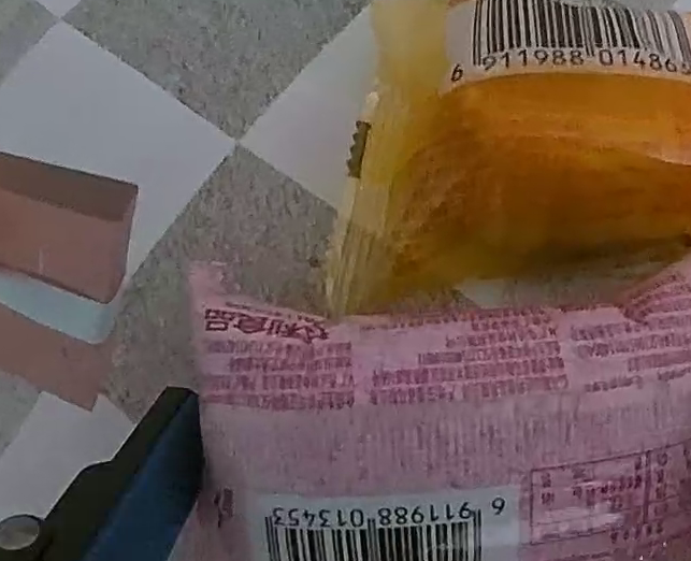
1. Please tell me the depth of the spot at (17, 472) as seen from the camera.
That's 123 mm.
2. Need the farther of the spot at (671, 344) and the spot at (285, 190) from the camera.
Looks like the spot at (285, 190).
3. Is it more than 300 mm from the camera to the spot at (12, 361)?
No.
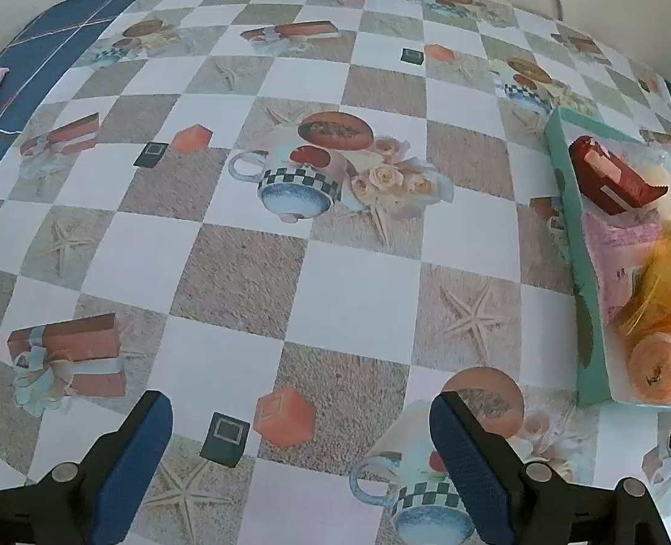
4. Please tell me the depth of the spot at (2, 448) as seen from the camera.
That's 144 mm.
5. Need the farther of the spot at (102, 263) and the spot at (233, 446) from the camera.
Looks like the spot at (102, 263).
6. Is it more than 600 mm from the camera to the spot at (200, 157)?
No.
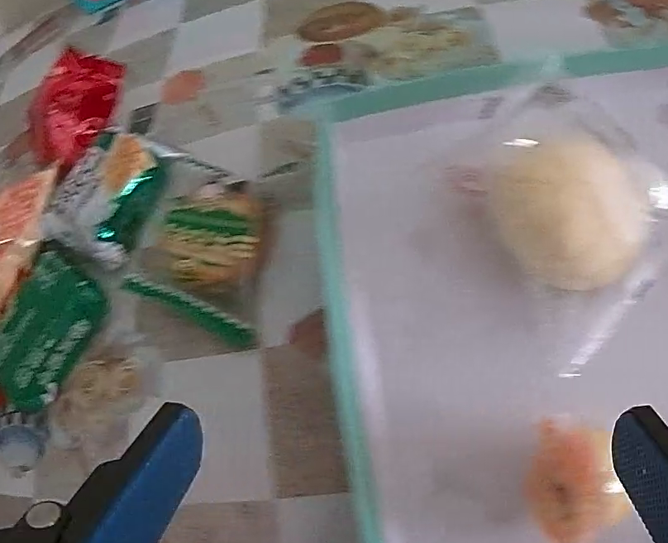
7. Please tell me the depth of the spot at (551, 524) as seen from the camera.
That's 136 mm.
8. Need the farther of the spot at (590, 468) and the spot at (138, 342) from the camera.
Looks like the spot at (138, 342).
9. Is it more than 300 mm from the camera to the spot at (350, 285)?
No.
